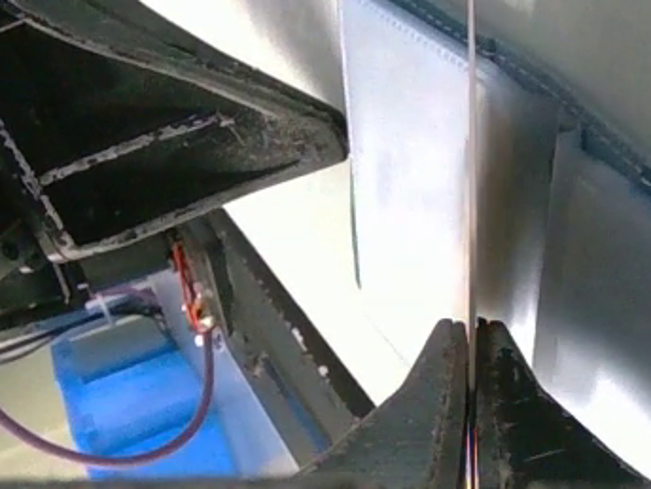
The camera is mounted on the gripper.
- Estimate the camera's range to pixel (394, 436).
- ~9.0 centimeters
- the camera and pixel (419, 82) more than 10 centimeters apart?
- Yes
- So how far away from us is pixel (118, 281) in this picture?
- ~53.4 centimeters
- Pixel (133, 80) from pixel (118, 281), distance?
- ~32.5 centimeters
- Can you tell if pixel (133, 80) is more than 10 centimeters away from the camera?
- Yes
